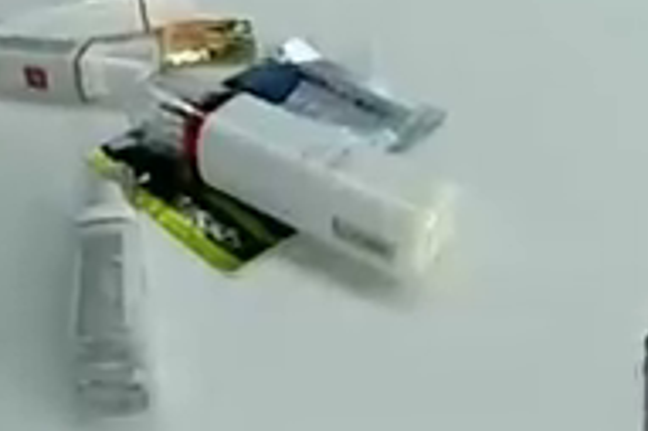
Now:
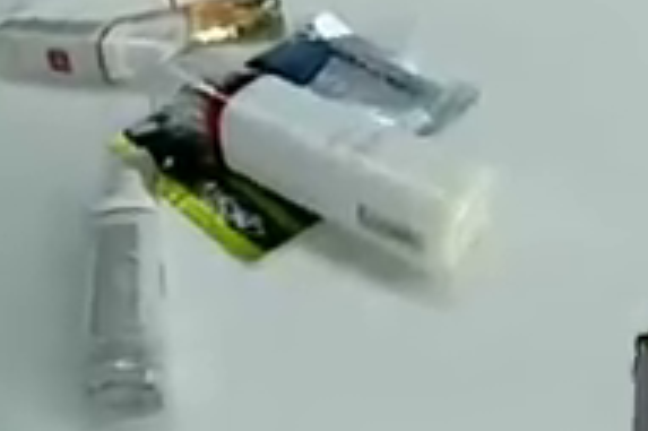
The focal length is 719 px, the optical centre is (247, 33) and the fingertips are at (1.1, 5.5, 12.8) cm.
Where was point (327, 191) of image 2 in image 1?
[301, 204]
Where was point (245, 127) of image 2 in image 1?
[222, 142]
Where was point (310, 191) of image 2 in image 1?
[285, 204]
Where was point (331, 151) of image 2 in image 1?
[305, 166]
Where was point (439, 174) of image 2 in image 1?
[410, 189]
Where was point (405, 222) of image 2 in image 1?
[378, 233]
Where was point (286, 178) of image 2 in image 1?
[262, 191]
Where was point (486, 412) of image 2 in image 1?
[460, 413]
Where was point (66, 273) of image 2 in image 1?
[49, 278]
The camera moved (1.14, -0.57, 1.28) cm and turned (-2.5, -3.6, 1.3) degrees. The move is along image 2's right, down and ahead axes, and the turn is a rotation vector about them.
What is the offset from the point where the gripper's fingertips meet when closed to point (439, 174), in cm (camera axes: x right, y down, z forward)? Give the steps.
Match in image 1: (410, 189)
Lens distortion: small
Corrected for the turn = (410, 189) rotated by (2.5, 3.6, -1.3) degrees = (460, 154)
Shift in x = 460 - 439 = 21 px
Pixels from centre = 460 - 247 = 213 px
Depth = (focal length * move right - pixels from centre * move ahead) / shift = (719 * 1.14 - 213 * 1.28) / 21 = (819.66 - 272.64) / 21 = 547.02 / 21 = 26.0 cm
Right of the camera ~ 7.2 cm
Down from the camera ~ 5.3 cm
From the fingertips = (right, down, depth) - fingertips = (7.2, 5.3, 26.0) - (1.1, 5.5, 12.8) = (6.1, -0.2, 13.2) cm
Between the fingers? no
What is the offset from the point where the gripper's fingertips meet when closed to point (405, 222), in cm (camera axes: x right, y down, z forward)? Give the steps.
Match in image 1: (378, 233)
Lens distortion: small
Corrected for the turn = (378, 233) rotated by (2.5, 3.6, -1.3) degrees = (428, 199)
Shift in x = 428 - 405 = 23 px
Pixels from centre = 428 - 247 = 181 px
Depth = (focal length * move right - pixels from centre * move ahead) / shift = (719 * 1.14 - 181 * 1.28) / 23 = (819.66 - 231.68) / 23 = 587.98 / 23 = 25.6 cm
Right of the camera ~ 5.9 cm
Down from the camera ~ 7.0 cm
From the fingertips = (right, down, depth) - fingertips = (5.9, 7.0, 25.6) - (1.1, 5.5, 12.8) = (4.8, 1.5, 12.8) cm
Between the fingers? no
